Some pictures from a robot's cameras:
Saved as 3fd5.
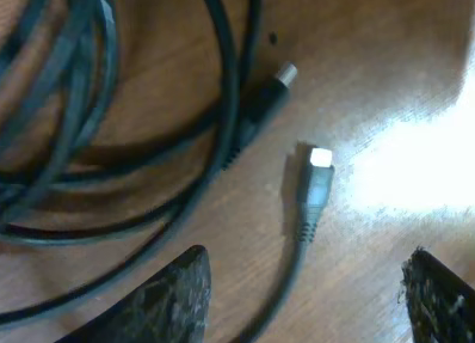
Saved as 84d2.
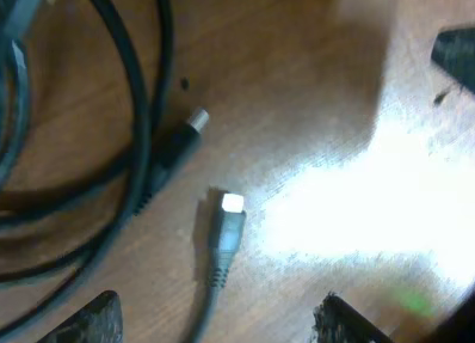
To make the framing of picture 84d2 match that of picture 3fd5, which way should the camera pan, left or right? left
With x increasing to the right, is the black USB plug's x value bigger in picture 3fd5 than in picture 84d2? yes
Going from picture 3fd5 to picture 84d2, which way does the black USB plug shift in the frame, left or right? left
